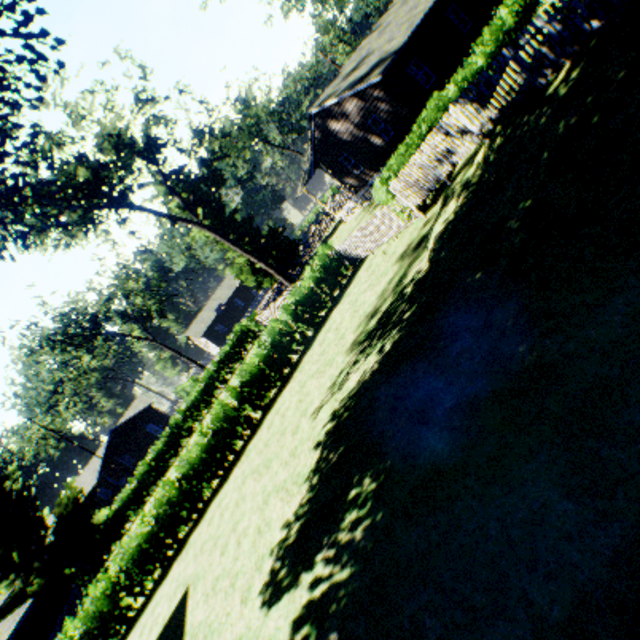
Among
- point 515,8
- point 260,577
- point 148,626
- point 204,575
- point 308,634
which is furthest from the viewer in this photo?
point 515,8

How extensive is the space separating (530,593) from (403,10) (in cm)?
3484

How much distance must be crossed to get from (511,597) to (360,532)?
13.0ft

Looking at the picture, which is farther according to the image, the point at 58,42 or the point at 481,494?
the point at 58,42

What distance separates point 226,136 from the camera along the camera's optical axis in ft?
235

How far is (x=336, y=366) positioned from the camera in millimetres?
16902

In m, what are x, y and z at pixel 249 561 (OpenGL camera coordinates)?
(-1.71, -6.01, -12.74)

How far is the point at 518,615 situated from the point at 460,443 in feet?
9.76

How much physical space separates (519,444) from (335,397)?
8.89m

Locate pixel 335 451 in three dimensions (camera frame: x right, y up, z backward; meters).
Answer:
(0.41, -3.17, -12.16)

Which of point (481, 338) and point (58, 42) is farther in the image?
point (58, 42)

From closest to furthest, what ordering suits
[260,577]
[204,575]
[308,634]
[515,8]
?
[308,634], [260,577], [204,575], [515,8]

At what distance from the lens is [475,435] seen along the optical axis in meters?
7.35

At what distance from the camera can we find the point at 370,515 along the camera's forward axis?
343 inches

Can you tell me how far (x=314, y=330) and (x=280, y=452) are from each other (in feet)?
29.5

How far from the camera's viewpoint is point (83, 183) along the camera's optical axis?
120 feet

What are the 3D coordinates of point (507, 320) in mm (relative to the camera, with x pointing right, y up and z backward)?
(3152, -20, -8240)

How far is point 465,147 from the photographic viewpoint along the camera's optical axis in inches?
579

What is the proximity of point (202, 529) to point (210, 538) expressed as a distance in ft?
6.95

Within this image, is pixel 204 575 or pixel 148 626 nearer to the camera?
pixel 204 575

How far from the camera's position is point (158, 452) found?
45.3 meters

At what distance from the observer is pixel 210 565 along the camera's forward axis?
1547 cm

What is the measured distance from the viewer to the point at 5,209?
13.8 meters
